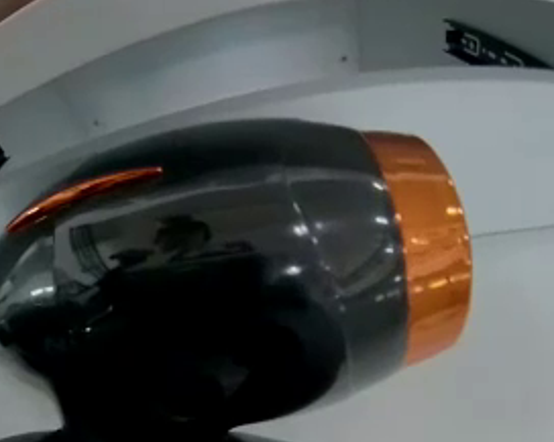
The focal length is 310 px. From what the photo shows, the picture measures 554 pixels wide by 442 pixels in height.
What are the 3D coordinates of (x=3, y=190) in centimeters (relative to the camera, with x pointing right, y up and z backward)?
(-11.9, 2.0, -10.3)

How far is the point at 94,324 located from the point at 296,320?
44 millimetres

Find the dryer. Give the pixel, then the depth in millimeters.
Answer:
(263, 265), 59 millimeters

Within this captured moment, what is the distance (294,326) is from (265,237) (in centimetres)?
1.8

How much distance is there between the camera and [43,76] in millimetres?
49

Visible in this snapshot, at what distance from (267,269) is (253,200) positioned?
0.045ft

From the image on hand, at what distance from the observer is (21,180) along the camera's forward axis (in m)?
0.103

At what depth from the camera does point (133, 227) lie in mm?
60

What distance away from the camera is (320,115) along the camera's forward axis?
0.379 feet

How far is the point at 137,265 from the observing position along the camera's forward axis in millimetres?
57

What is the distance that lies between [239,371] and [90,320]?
0.116ft

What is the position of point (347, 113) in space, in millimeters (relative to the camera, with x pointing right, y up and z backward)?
(26, 37, -116)

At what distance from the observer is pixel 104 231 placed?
0.198 ft

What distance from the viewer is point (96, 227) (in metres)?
0.061

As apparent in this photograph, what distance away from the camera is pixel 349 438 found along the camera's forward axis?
0.333 feet
